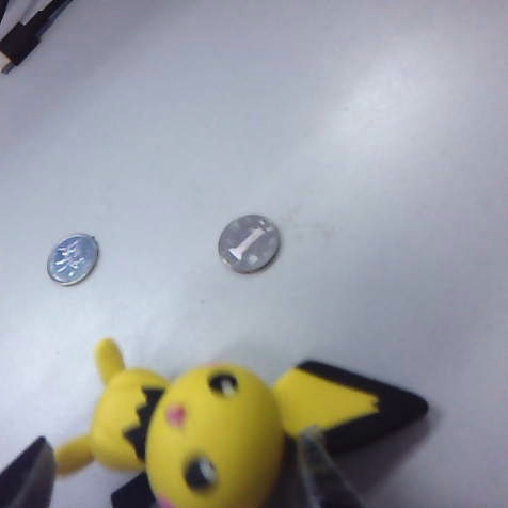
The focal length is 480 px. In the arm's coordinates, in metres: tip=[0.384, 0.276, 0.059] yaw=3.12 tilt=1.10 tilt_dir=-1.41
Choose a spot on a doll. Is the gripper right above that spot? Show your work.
Doll: at (204, 439)
Where the gripper would land: (178, 444)
Gap right in the picture: about 0.005 m
Gap up in the picture: about 0.001 m
Picture right, in the arm's axes = (cos(yaw), sin(yaw)) = (cos(3.12), sin(3.12)) = (-1.000, 0.022)
Picture up, in the arm's axes = (-sin(yaw), cos(yaw)) = (-0.022, -1.000)
Move = gap right * picture right + gap up * picture up = 0.005 * (-1.000, 0.022) + 0.001 * (-0.022, -1.000) = (-0.005, -0.001) m
New position = tip + move = (0.384, 0.276) + (-0.005, -0.001) = (0.379, 0.275) m
Length of the move = sqrt((-0.005)^2 + (-0.001)^2) = 0.005 m
Lined up (within 0.02 m)? 0.005 < 0.02, so yes
